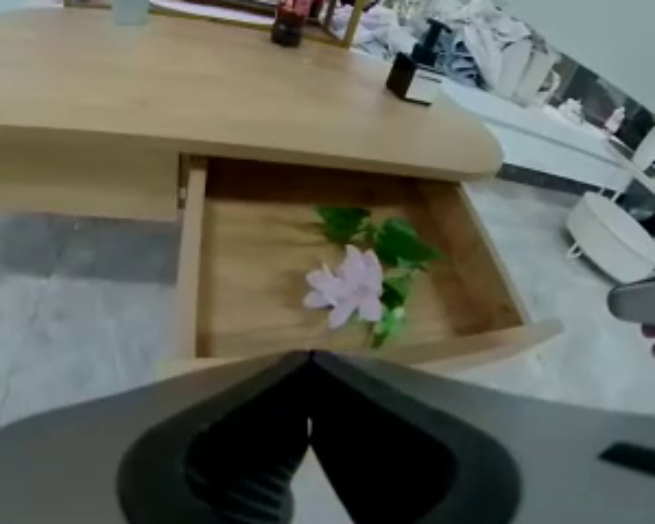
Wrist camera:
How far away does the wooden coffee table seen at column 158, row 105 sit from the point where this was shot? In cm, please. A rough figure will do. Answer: About 27 cm from the camera.
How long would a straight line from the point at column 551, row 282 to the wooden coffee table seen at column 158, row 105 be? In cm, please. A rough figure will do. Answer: It's about 129 cm.
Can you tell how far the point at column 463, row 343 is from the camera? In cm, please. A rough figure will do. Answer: It's roughly 27 cm from the lens.
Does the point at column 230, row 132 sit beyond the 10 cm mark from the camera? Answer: Yes
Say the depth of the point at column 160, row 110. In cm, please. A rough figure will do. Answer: The camera is 27 cm from the point at column 160, row 110.
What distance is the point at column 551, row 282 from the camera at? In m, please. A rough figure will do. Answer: Maybe 1.09 m.
